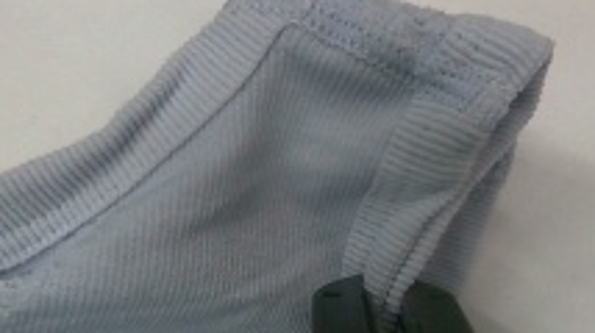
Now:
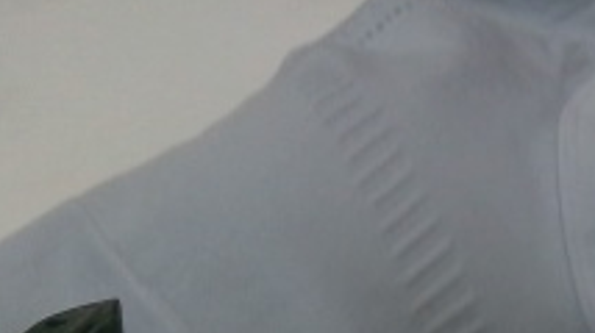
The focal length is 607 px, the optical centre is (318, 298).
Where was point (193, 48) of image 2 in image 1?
out of view
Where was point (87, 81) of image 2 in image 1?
out of view
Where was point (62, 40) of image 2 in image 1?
out of view
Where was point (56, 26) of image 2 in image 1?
out of view
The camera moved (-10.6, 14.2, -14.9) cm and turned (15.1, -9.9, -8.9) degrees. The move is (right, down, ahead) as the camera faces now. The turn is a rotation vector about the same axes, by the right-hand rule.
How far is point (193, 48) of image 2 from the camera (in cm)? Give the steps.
In image 1: out of view, so can't triangulate
Depth by eye ~ 30.9 cm
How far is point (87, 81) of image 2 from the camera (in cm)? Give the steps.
In image 1: out of view, so can't triangulate
Depth by eye ~ 30.1 cm
